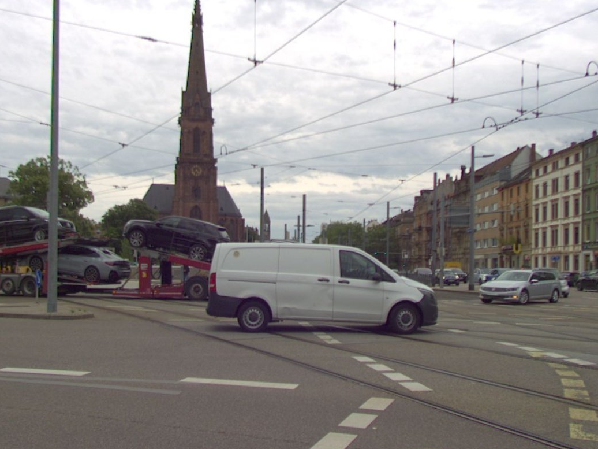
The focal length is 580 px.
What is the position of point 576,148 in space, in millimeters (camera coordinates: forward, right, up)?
(75541, 34575, 9030)

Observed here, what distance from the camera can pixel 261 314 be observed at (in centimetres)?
1185

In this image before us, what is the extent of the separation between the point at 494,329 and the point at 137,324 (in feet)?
27.4

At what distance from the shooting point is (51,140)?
15135 mm

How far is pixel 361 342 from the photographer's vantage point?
10.7m

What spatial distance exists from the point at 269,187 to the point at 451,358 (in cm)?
2790

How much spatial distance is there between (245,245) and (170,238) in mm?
12094

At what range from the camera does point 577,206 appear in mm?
75714

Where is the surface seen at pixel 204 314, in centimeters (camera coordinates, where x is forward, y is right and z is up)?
(1175, -198, -182)

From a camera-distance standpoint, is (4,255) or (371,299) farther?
(4,255)

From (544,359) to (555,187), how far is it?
78705 millimetres

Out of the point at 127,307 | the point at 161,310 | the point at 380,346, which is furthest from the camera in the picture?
the point at 127,307

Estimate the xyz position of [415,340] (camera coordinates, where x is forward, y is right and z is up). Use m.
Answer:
(11.00, 2.20, -2.16)

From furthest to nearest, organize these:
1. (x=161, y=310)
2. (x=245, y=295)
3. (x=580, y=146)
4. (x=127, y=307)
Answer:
1. (x=580, y=146)
2. (x=127, y=307)
3. (x=161, y=310)
4. (x=245, y=295)

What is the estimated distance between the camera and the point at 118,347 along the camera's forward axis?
980 cm

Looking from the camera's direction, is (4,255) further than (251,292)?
Yes

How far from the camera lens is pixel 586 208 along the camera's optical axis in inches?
2890

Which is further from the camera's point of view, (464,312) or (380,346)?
(464,312)

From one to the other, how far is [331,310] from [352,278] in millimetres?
768

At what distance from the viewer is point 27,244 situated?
81.8ft

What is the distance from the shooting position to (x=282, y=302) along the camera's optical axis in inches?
466

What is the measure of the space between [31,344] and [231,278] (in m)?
4.02

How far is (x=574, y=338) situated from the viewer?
39.2 feet
